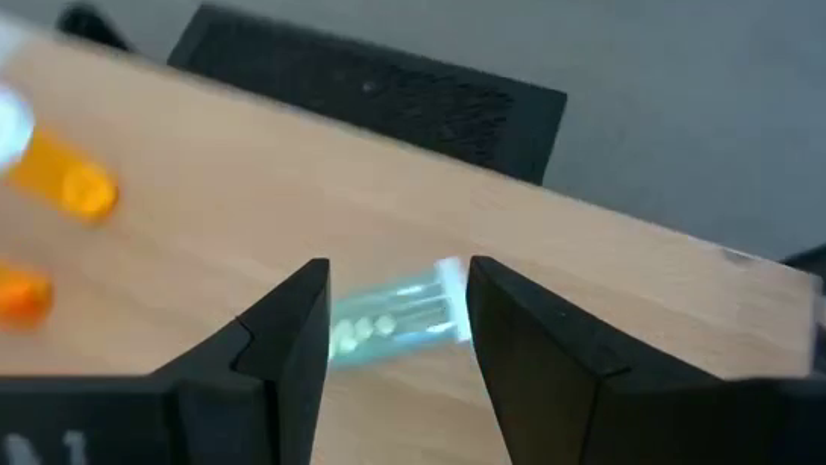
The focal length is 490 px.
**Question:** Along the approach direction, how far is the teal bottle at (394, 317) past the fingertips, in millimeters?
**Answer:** 51 mm

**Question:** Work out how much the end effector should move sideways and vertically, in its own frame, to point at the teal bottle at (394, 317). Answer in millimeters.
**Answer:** 4 mm to the right, 46 mm down

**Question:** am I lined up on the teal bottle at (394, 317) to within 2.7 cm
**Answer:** no

